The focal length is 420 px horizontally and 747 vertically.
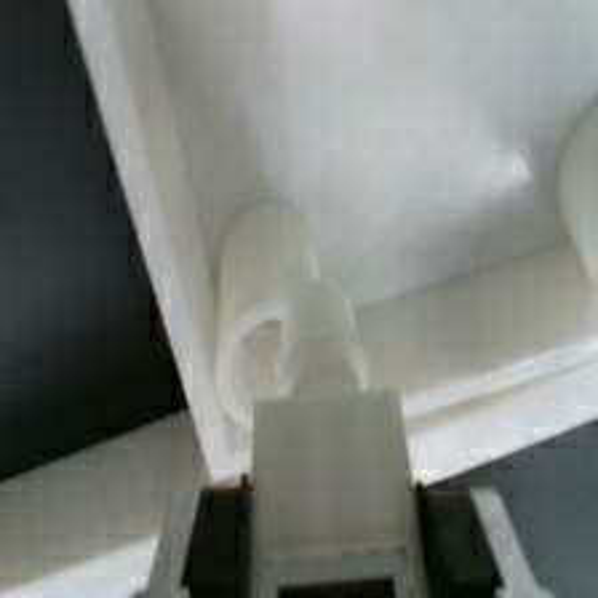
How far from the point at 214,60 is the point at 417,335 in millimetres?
82

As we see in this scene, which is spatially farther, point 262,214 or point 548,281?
point 548,281

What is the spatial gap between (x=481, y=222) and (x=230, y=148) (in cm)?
8.7

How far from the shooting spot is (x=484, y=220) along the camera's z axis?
146mm

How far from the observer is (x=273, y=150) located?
0.405 ft

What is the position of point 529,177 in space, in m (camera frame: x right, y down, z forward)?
(0.076, -0.022, 0.141)

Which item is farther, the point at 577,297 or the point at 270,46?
the point at 577,297

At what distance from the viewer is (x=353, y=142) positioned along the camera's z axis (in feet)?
0.416

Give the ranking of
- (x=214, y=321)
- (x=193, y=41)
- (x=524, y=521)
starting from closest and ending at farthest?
(x=193, y=41) → (x=214, y=321) → (x=524, y=521)

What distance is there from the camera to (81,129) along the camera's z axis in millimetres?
119

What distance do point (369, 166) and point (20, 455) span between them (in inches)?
5.90

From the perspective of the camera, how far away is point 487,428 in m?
0.147

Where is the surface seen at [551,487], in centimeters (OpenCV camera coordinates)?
(13.5, 5.9, 23.1)

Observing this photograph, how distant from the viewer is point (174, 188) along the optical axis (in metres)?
0.110

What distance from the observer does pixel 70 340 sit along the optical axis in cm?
14.9

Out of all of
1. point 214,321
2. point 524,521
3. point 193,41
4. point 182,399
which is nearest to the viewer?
point 193,41

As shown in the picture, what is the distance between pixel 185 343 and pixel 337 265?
0.177ft

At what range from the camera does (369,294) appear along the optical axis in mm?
150

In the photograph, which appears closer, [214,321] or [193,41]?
[193,41]

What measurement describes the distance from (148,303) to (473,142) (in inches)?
4.41

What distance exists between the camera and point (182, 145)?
118 millimetres

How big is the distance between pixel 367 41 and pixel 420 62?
0.017 metres

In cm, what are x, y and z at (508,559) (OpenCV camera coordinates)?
(3.2, 2.4, 6.7)
